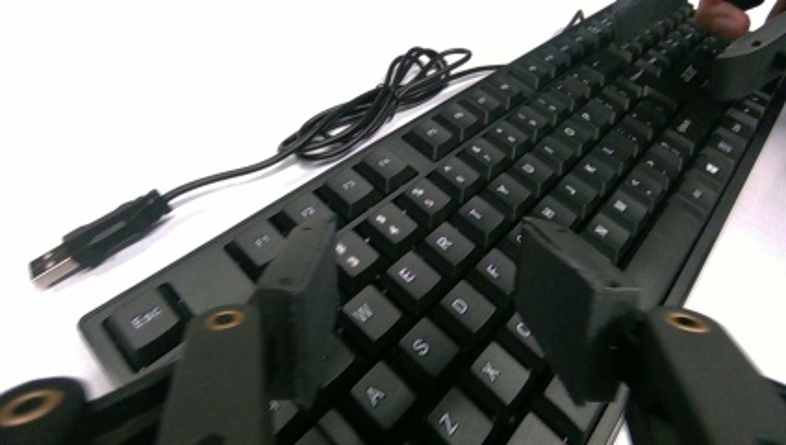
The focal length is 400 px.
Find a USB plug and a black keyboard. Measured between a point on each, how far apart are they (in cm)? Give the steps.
USB plug: at (99, 238), depth ~ 13.6 cm
Black keyboard: at (588, 141), depth ~ 18.9 cm
Offset across the image ~ 19.7 cm
Depth offset = 18.9 - 13.6 = 5.3 cm
Total distance = sqrt(offset across the image**2 + depth offset**2) = sqrt(19.7**2 + 5.3**2) = 20.4 cm
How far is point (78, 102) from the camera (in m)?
0.189
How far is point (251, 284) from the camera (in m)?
0.124
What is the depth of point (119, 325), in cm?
10.8
